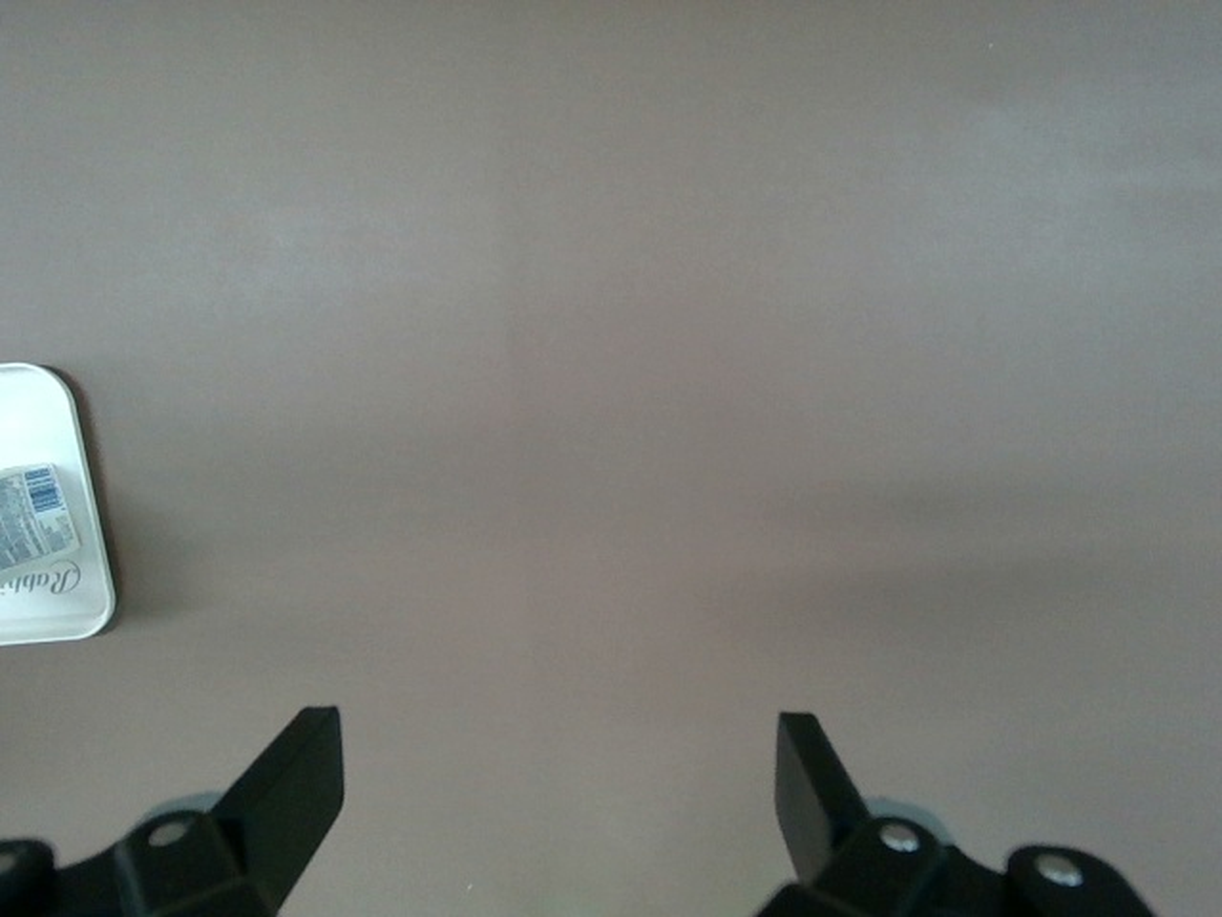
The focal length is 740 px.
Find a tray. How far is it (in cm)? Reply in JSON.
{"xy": [92, 575], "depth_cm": 58.5}
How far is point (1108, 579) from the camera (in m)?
0.595
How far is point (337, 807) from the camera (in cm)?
14.7
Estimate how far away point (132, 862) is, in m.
0.100
